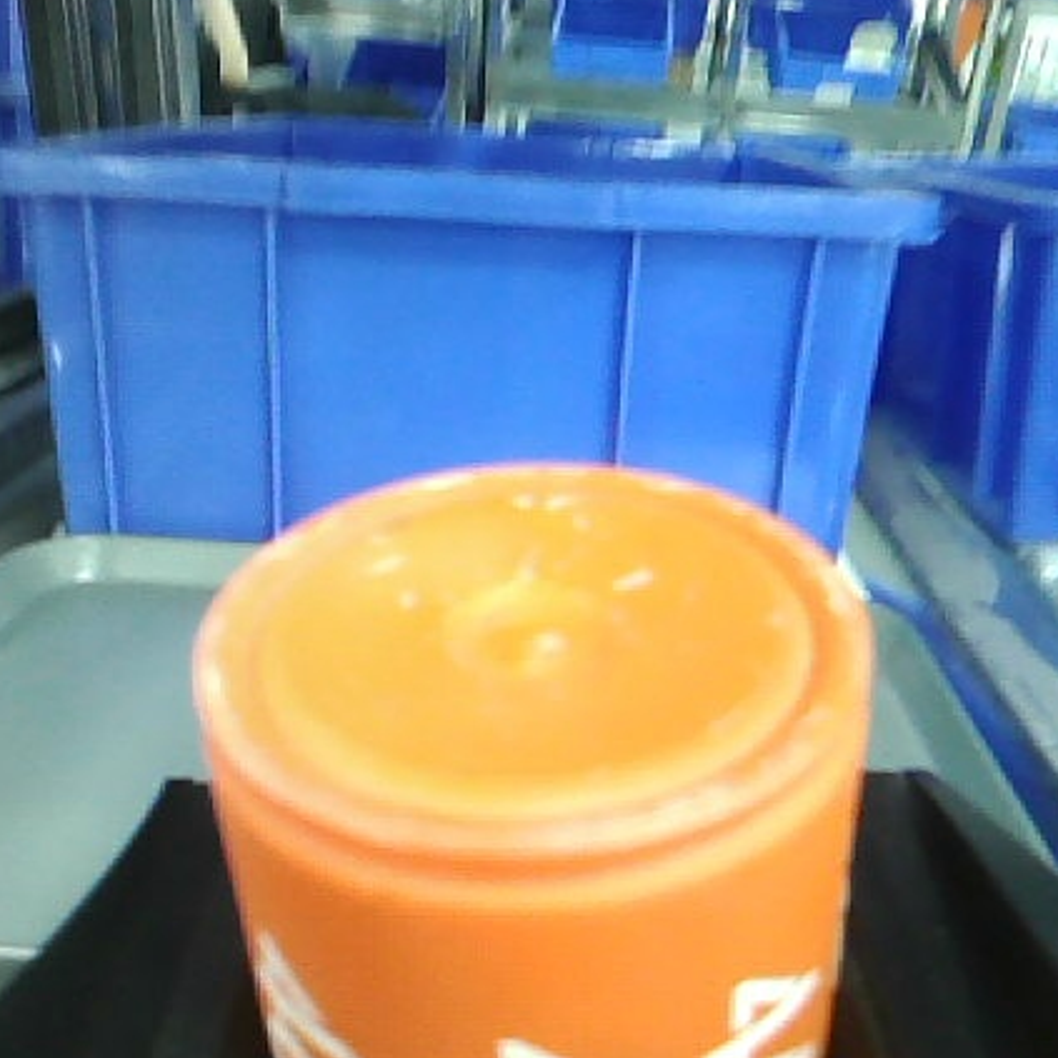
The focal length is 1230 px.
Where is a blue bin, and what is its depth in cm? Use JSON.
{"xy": [301, 316], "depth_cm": 48.2}
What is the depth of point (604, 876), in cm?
6.2
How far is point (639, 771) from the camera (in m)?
0.068
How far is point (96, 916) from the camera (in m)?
0.088
